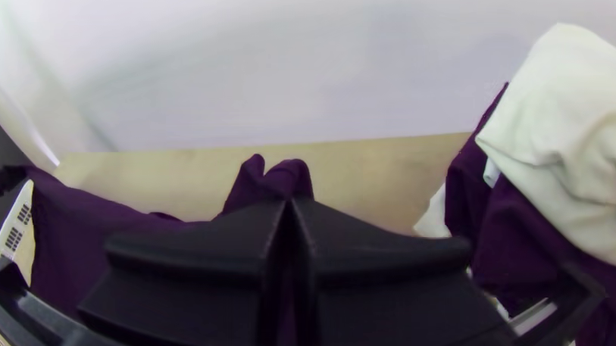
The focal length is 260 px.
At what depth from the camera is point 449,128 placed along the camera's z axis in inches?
13.87

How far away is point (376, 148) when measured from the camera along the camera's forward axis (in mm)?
269

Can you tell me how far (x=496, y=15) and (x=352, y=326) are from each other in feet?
1.120

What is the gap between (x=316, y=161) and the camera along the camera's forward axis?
28.1 cm

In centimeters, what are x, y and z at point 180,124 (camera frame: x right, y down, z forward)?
(-24.3, -8.7, 45.0)

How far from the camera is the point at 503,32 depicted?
218 mm

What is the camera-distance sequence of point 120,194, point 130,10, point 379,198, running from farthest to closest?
point 120,194, point 130,10, point 379,198

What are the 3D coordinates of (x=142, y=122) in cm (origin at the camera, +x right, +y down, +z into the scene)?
(-35.1, -9.7, 46.7)

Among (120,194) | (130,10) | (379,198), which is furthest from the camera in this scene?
(120,194)

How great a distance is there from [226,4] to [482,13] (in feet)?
1.019

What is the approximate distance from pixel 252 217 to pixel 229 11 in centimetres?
29.2

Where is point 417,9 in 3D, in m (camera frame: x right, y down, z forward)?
(0.126, -0.175, 0.229)

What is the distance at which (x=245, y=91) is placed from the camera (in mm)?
366

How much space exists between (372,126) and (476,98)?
0.547 feet

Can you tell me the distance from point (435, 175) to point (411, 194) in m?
0.031

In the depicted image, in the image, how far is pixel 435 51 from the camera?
0.873 ft

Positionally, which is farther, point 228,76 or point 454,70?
point 228,76

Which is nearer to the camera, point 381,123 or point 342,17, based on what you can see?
point 342,17

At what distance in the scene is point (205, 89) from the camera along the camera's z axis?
0.372 m

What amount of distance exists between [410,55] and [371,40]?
0.173ft

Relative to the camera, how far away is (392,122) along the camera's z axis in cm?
36.6

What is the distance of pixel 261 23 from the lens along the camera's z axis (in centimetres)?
27.2

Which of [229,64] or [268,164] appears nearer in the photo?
[268,164]
